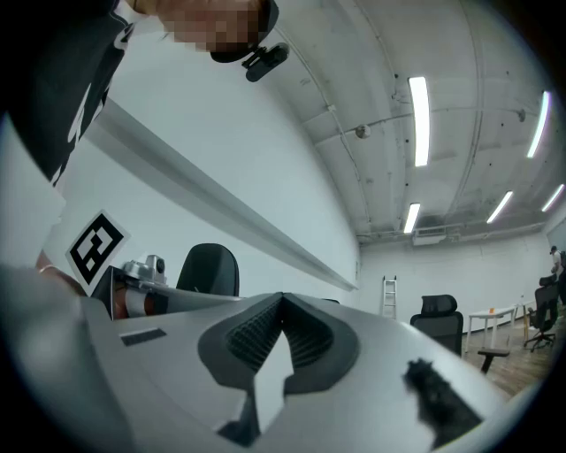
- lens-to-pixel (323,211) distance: 5.8 ft
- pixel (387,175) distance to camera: 7.1 ft
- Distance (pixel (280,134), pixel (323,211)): 3.6 ft
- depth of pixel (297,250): 4.4 ft
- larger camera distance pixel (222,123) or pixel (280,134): Pixel (280,134)
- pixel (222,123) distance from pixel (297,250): 4.0 ft
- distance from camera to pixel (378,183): 7.8 ft
